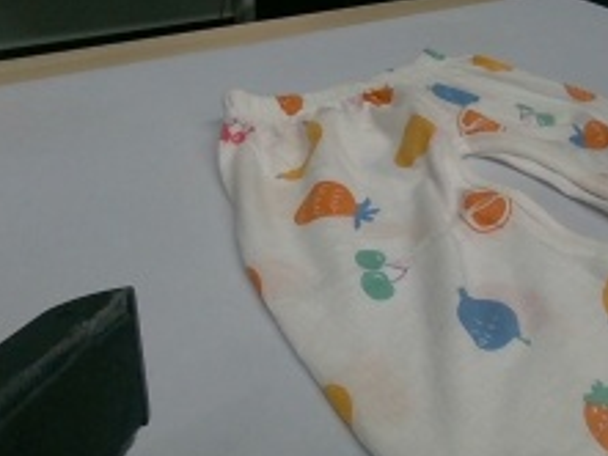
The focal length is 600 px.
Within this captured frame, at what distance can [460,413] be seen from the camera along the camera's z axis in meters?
0.187

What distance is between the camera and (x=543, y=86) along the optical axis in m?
0.418

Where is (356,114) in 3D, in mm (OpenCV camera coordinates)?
(31, -65, 348)

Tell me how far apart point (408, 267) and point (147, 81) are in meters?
0.236

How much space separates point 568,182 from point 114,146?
0.787ft

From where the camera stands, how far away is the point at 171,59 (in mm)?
432

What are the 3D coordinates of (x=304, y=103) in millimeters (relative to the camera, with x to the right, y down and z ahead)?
(1, -73, 360)

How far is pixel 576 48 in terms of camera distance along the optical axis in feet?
1.620

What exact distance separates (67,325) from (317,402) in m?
0.130

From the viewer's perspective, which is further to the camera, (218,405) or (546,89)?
(546,89)

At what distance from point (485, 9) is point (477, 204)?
1.187 feet

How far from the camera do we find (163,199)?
29.1cm

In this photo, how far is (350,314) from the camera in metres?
0.225

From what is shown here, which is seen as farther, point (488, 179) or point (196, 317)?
point (488, 179)

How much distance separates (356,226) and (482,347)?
0.085 metres

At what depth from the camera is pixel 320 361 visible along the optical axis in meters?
0.207

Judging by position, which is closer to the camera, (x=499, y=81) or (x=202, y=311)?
(x=202, y=311)

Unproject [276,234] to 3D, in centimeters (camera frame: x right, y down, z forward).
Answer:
(-1.1, 0.3, 26.3)

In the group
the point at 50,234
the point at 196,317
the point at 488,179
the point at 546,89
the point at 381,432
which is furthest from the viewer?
the point at 546,89

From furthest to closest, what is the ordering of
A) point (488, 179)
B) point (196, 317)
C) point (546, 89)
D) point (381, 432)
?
point (546, 89)
point (488, 179)
point (196, 317)
point (381, 432)

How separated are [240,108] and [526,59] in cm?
25.5

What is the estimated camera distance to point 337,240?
0.854 ft

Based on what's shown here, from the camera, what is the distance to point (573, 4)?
0.598 m
